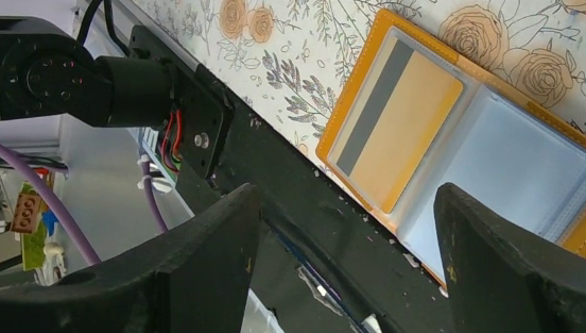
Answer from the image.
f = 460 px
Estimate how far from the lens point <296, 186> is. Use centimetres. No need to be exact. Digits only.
33
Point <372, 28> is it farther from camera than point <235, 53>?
no
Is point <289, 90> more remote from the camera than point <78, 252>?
no
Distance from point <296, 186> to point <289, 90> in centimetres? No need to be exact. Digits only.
7
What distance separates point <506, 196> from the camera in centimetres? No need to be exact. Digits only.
20
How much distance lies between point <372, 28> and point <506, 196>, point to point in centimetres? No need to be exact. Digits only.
12
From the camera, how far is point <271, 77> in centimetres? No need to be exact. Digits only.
34
